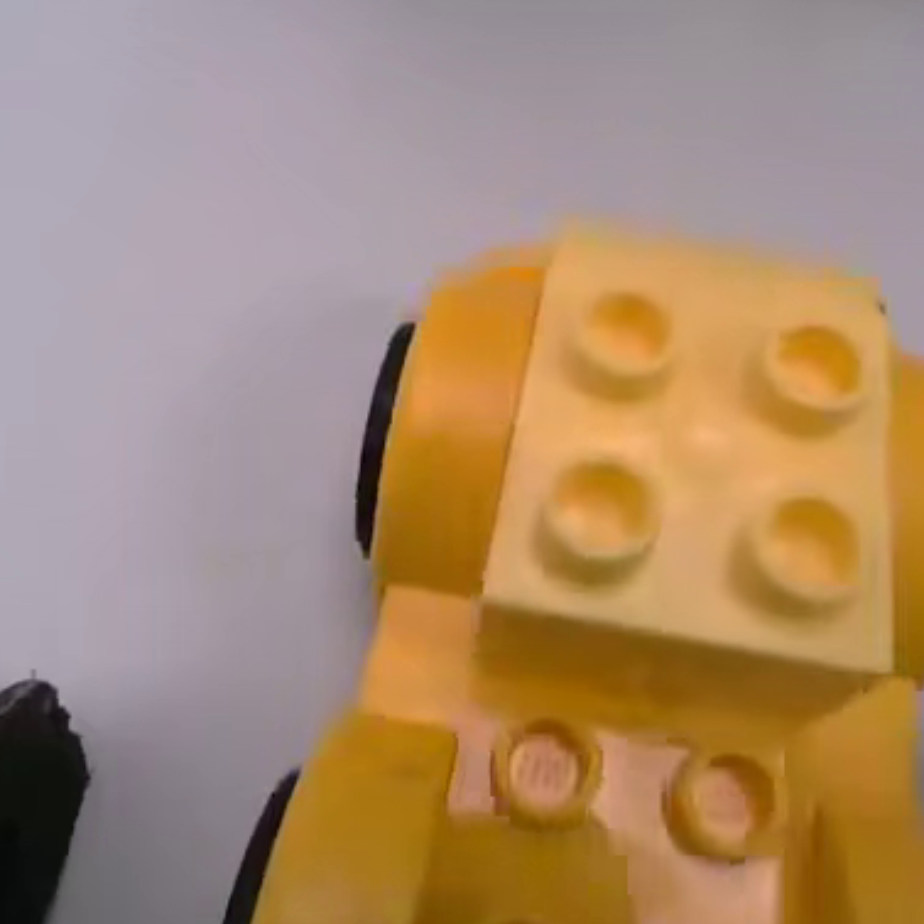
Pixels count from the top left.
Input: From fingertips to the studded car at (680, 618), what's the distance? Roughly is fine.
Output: About 0.04 meters straight-line.
